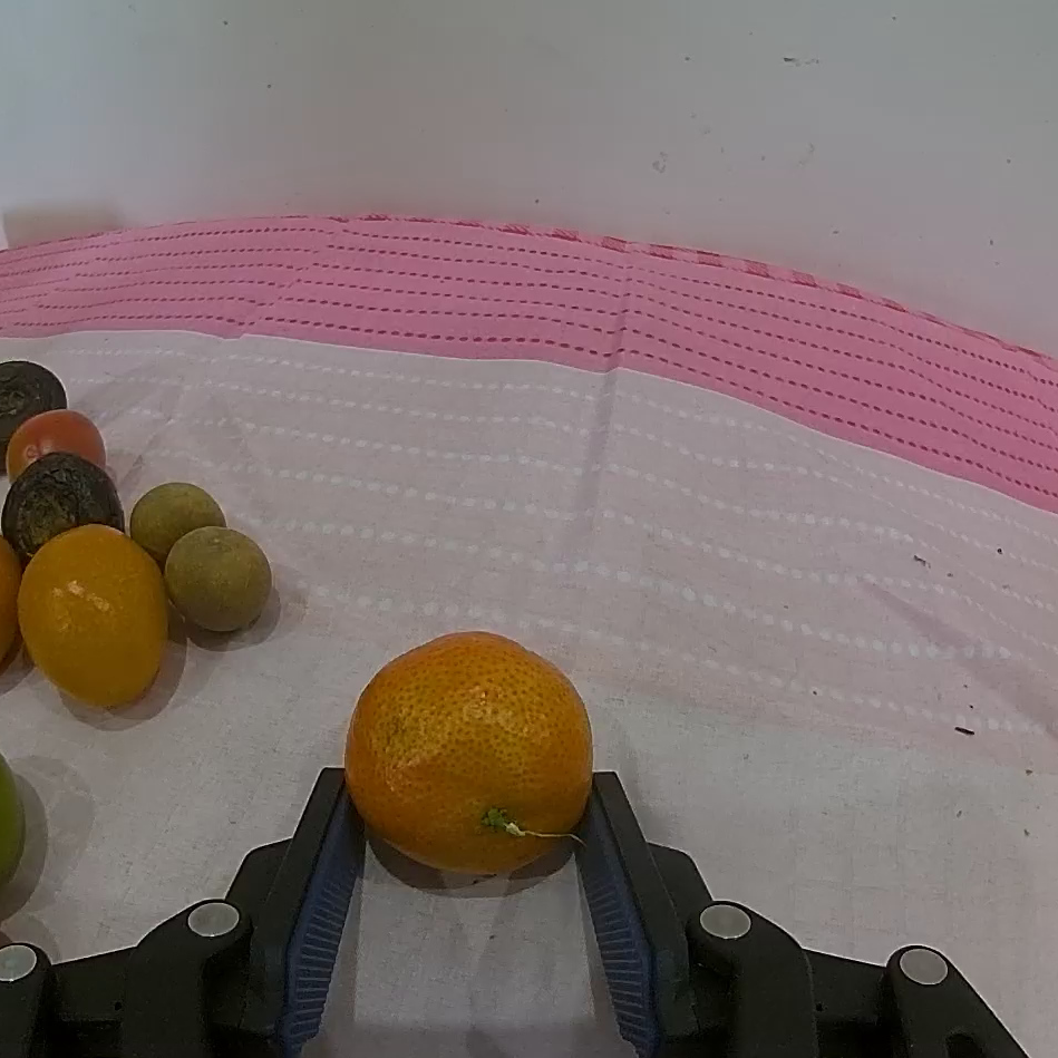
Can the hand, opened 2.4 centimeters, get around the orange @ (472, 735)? Nope
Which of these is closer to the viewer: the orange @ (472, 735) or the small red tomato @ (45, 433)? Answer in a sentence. The orange sits closer.
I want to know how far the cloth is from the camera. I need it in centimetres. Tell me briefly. Somewhere near 15.6 centimeters.
